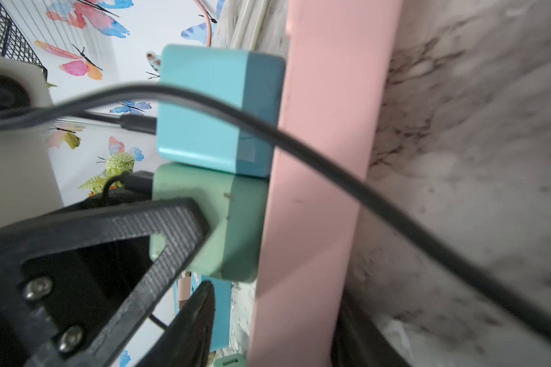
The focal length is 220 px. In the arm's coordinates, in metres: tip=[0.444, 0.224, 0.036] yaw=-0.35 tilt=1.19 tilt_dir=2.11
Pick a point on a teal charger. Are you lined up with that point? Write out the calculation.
Teal charger: at (237, 76)
Going straight down, the gripper lands at: (265, 294)
Offset right in the image: about 0.030 m (measured parallel to the ground, though from here the point appears left of the landing spot)
Offset up in the image: about 0.072 m
Image right, in the arm's axes = (cos(yaw), sin(yaw)) = (cos(-0.35), sin(-0.35)) = (0.939, -0.343)
Image up, in the arm's axes = (-sin(yaw), cos(yaw)) = (0.343, 0.939)
Move = offset right * image right + offset up * image up = 0.030 * (0.939, -0.343) + 0.072 * (0.343, 0.939) = (0.053, 0.057) m
Target = tip + move = (0.444, 0.224) + (0.053, 0.057) = (0.497, 0.281) m
Distance to move = sqrt(0.053^2 + 0.057^2) = 0.078 m
Lined up (within 0.02 m)? 0.078 >= 0.02, so no
